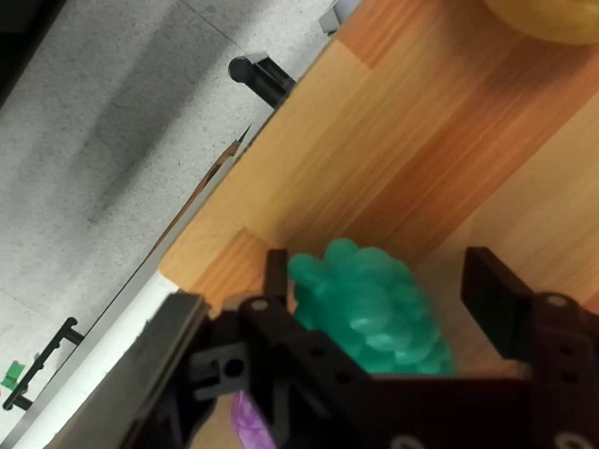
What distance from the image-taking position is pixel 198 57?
0.74 metres

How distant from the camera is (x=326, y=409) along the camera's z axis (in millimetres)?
79

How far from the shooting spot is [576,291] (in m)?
0.18

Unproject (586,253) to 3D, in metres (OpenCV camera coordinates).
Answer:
(0.112, 0.011, 0.178)

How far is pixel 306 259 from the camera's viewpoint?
0.518ft

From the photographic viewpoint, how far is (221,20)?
727mm

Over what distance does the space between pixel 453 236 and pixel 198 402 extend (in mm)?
111

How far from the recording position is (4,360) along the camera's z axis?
92.1cm

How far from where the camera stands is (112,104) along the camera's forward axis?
758mm

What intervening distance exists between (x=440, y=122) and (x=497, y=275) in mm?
55

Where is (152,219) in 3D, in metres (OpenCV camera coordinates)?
(-0.267, -0.010, 0.835)

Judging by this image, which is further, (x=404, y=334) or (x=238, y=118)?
(x=238, y=118)

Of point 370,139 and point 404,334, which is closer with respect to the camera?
point 404,334

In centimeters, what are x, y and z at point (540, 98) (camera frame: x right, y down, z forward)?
(8.1, -4.3, 15.5)

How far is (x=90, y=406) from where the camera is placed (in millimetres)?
85

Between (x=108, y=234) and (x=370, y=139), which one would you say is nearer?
(x=370, y=139)

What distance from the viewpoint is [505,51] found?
0.15 meters

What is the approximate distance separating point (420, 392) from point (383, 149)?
0.310ft

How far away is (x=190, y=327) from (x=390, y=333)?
62 mm

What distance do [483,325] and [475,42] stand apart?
9.4 cm

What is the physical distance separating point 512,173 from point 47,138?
2.605 ft

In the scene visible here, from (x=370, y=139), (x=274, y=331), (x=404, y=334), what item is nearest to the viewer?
(x=274, y=331)

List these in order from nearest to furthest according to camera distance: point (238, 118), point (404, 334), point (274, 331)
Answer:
1. point (274, 331)
2. point (404, 334)
3. point (238, 118)
